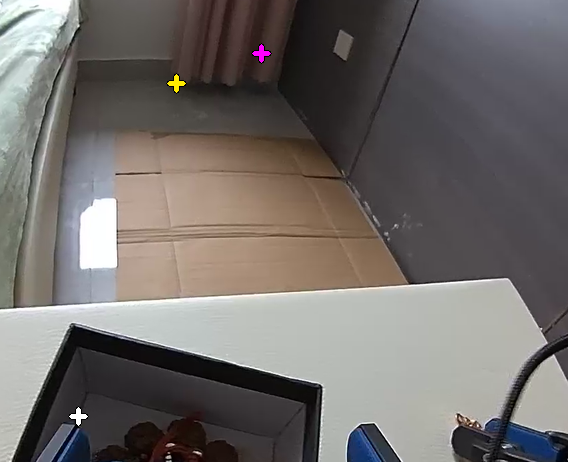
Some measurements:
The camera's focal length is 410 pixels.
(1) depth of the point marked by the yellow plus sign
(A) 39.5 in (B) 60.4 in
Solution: B
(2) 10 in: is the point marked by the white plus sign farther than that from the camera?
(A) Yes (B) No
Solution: B
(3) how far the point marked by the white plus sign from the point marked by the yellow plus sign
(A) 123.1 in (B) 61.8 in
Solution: B
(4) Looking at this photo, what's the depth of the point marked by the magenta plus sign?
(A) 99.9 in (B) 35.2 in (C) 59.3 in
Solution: C
